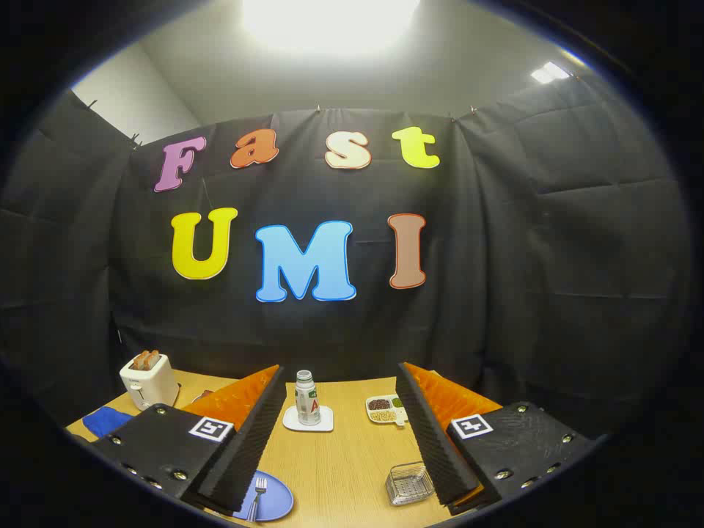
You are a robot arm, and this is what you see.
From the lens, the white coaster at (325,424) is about 50.0 cm away.
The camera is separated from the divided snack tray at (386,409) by 56.9 cm.
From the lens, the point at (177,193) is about 77.2 cm away.
